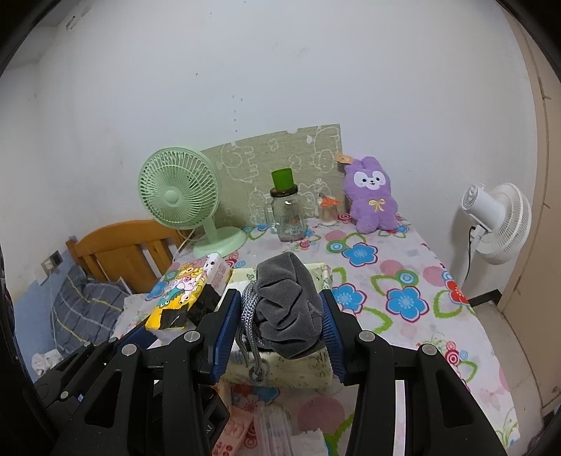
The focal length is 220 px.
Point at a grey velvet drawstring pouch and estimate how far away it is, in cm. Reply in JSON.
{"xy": [289, 312], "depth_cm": 9.6}
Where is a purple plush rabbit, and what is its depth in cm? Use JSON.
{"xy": [367, 189], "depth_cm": 52.0}
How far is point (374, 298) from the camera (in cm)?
34.4
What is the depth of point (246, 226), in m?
0.732
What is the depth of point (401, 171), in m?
0.586
